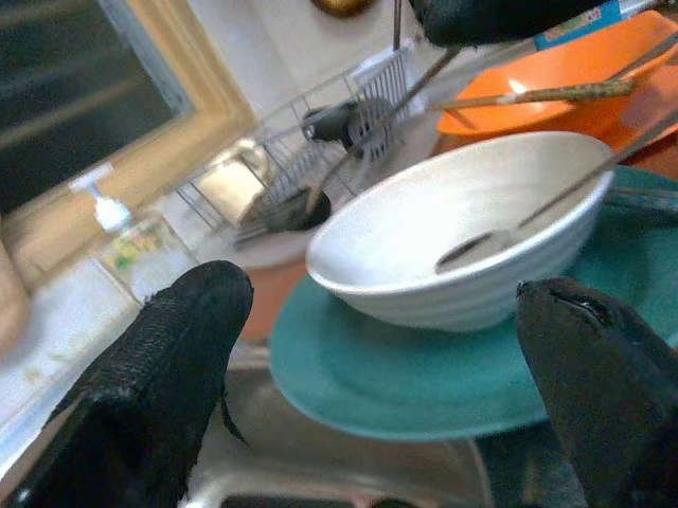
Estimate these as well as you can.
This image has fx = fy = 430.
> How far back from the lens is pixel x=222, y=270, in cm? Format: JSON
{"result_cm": 9.2}
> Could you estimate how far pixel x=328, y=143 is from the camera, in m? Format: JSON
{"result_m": 0.665}
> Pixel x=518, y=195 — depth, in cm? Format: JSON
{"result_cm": 25.9}
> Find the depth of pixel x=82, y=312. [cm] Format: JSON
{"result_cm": 47.7}
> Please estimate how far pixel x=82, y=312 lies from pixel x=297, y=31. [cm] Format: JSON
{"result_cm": 62.4}
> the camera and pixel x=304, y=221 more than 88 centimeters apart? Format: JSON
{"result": false}
